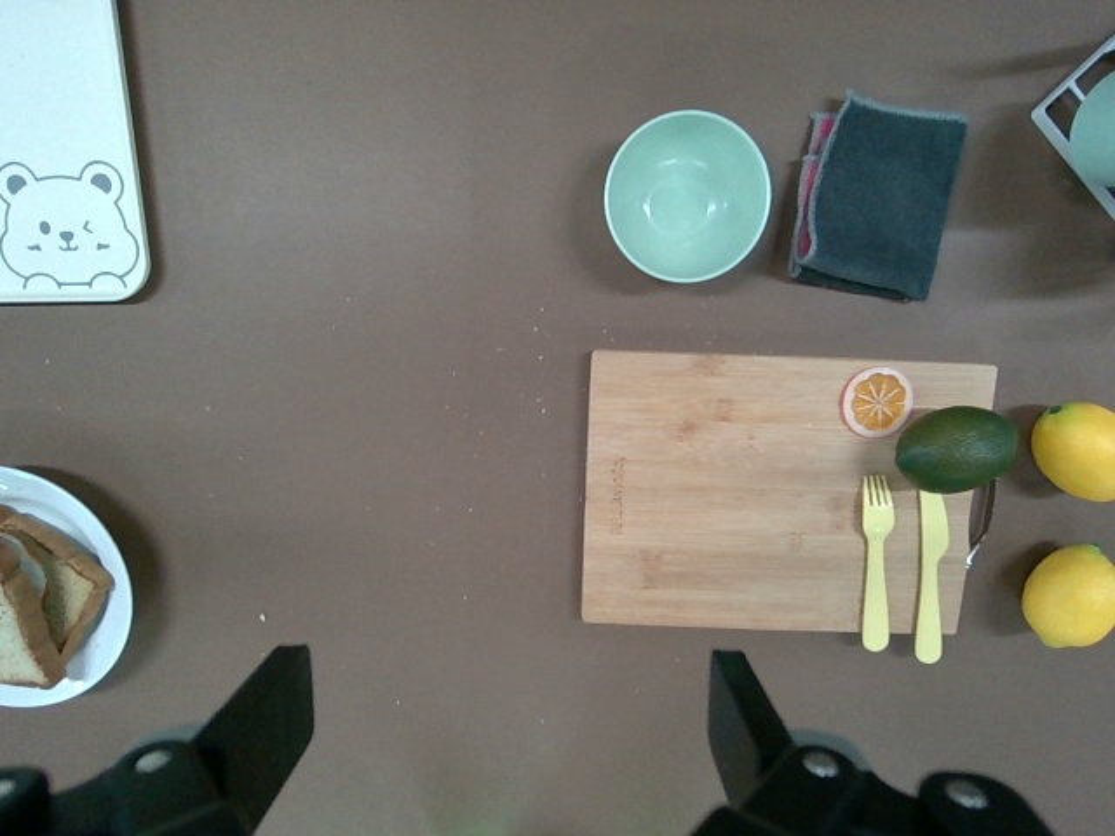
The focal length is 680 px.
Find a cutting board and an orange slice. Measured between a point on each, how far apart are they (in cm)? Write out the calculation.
Cutting board: at (725, 471), depth ≈ 56.0 cm
Orange slice: at (877, 404), depth ≈ 54.2 cm
Offset across the image ≈ 13.1 cm
Depth offset = 56.0 − 54.2 = 1.8 cm
Straight-line distance = √(offset across the image² + depth offset²) = √(13.1² + 1.8²) = 13.2 cm
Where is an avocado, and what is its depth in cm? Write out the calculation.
Pixel: (953, 448)
Opposite edges: (957, 406), (957, 492)
Apparent size = 492 − 406 = 86 px
Real size ≈ 6.4 cm
Distance = focal length × real size / apparent size = 680 × 6.4 / 86 = 50.6 cm
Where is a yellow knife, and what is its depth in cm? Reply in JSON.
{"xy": [934, 521], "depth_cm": 55.8}
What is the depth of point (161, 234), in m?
0.552
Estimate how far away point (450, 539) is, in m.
0.594
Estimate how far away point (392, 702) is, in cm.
62.6
